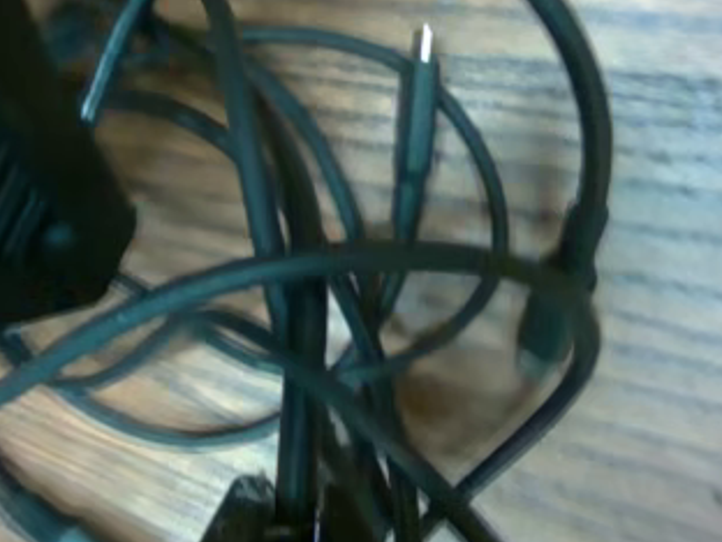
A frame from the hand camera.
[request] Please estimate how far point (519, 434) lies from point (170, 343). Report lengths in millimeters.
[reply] 83
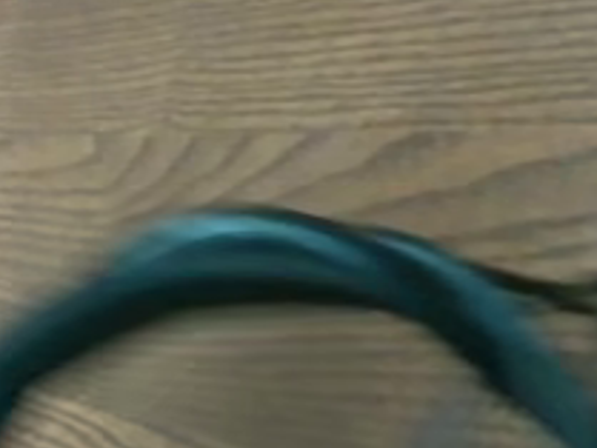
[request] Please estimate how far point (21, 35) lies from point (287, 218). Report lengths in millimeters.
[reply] 215
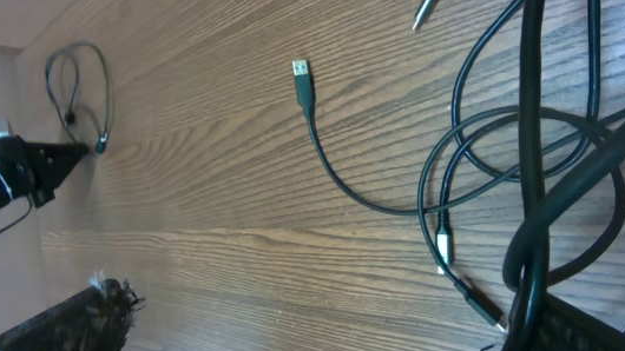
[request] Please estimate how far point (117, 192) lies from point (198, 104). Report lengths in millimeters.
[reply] 247
